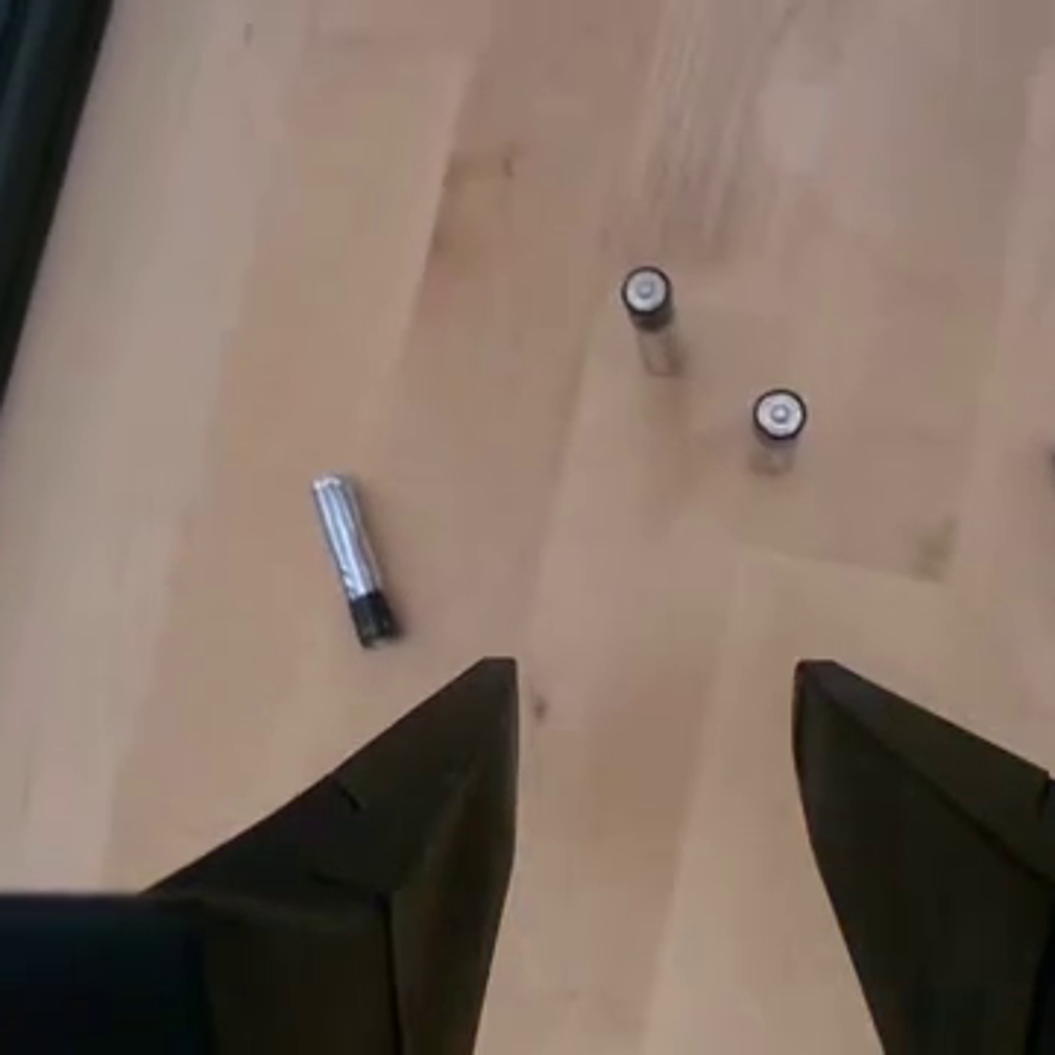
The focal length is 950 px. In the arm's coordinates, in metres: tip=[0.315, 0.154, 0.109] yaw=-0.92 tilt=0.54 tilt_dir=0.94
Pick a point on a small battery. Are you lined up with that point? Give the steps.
Small battery: at (335, 499)
Where the gripper would land: (716, 698)
Gap right in the picture: about -0.091 m
Gap up in the picture: about 0.048 m
Picture right, in the arm's axes = (cos(yaw), sin(yaw)) = (cos(-0.92), sin(-0.92)) = (0.606, -0.796)
Picture up, in the arm's axes = (-sin(yaw), cos(yaw)) = (0.796, 0.606)
Move = gap right * picture right + gap up * picture up = -0.091 * (0.606, -0.796) + 0.048 * (0.796, 0.606) = (-0.017, 0.102) m
Target = tip + move = (0.315, 0.154) + (-0.017, 0.102) = (0.298, 0.256) m
Distance to move = sqrt((-0.017)^2 + 0.102^2) = 0.103 m
Lined up (within 0.02 m)? 0.103 >= 0.02, so no
